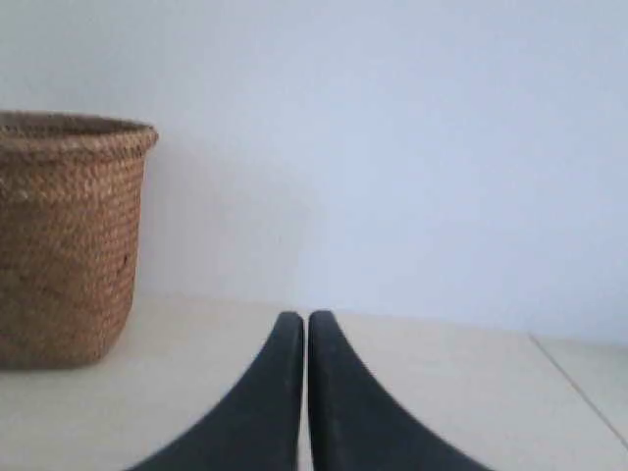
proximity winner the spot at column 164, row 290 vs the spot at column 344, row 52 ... the spot at column 344, row 52
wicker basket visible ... yes
